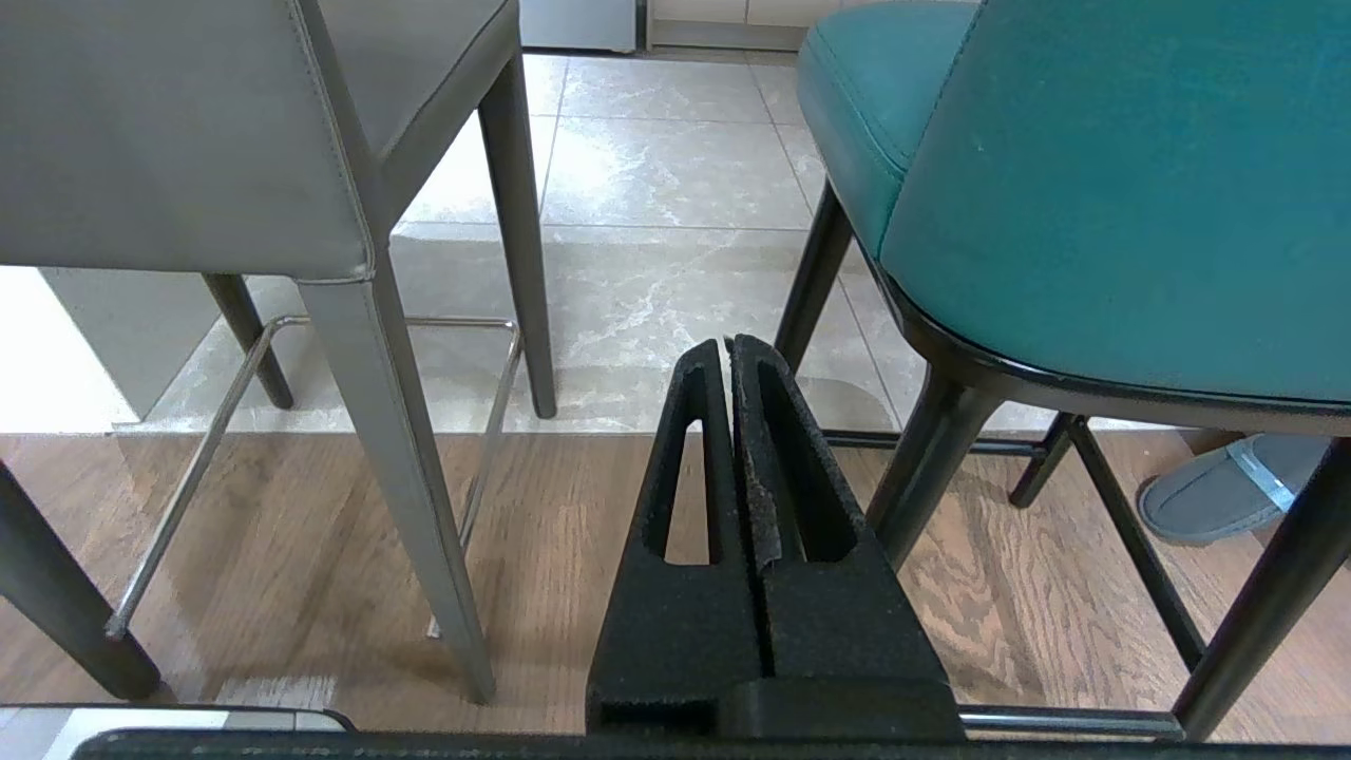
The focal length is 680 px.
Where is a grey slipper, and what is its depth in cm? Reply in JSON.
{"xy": [1230, 486], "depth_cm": 84.4}
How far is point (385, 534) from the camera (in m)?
0.83
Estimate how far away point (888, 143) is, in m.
0.33
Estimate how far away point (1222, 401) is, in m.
0.30
